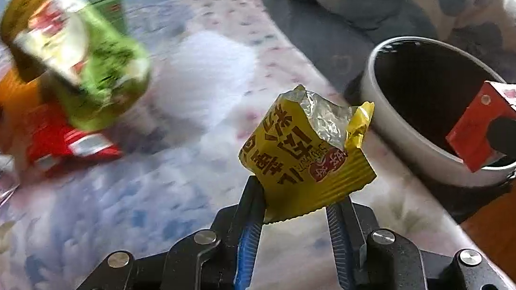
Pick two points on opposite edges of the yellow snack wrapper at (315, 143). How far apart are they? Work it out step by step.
Physical size ≈ 4.5 cm
Edges: (251, 170), (369, 122)
Size in pixels = √((369 - 251)² + (170 - 122)²) = 127 px
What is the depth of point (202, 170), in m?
0.193
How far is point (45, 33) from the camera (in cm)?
12.1
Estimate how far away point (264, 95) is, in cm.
25.3
